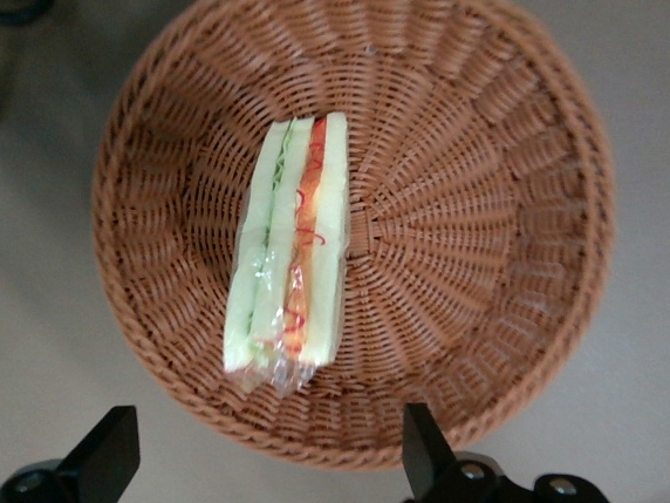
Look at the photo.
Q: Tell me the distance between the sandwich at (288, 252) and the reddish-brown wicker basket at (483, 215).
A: approximately 0.141 m
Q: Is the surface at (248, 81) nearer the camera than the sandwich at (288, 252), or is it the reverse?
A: the sandwich at (288, 252)
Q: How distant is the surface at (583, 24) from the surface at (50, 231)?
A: approximately 0.377 m
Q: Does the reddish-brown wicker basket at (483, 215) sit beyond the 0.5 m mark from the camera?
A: no
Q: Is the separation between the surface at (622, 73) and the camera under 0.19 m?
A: no
